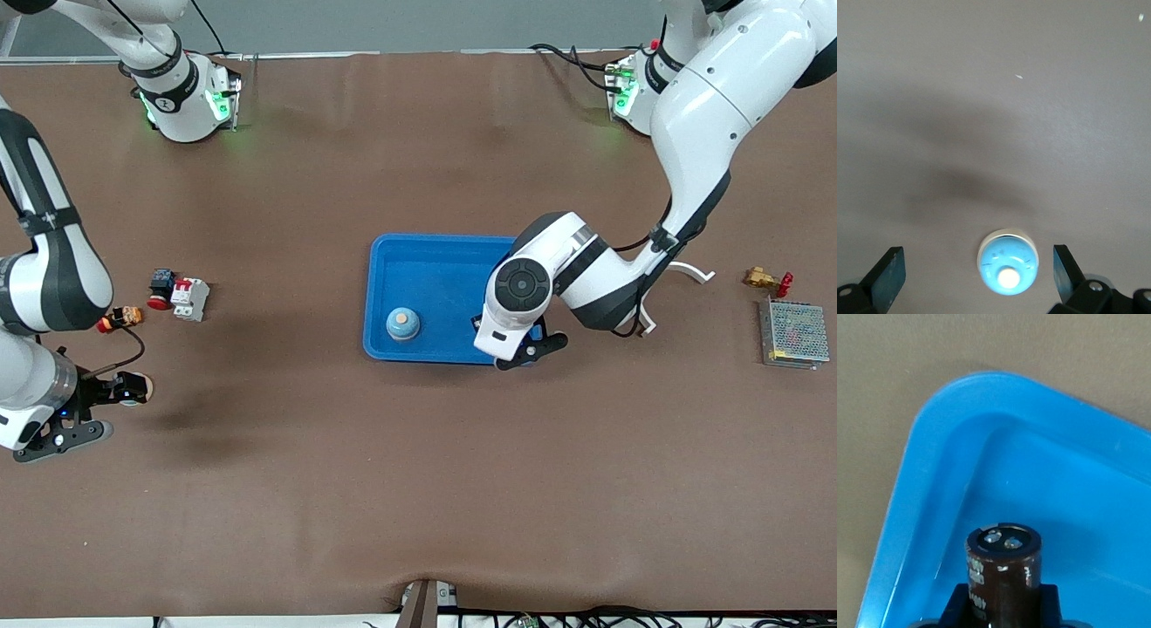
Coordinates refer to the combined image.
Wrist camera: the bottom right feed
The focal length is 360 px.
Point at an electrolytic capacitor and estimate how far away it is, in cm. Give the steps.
Pixel: (1004, 603)
Edge pixels: (972, 605), (1039, 605)
Size in pixels = 1039 - 972 = 67 px
Real size: about 2.6 cm
Depth = focal length * real size / size in pixels = 360 * 2.6 / 67 = 14.0 cm
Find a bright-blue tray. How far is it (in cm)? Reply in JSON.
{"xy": [918, 488], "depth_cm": 14.1}
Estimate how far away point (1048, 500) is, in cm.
16.7
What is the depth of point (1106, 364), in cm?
14.5
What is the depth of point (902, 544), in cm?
15.2
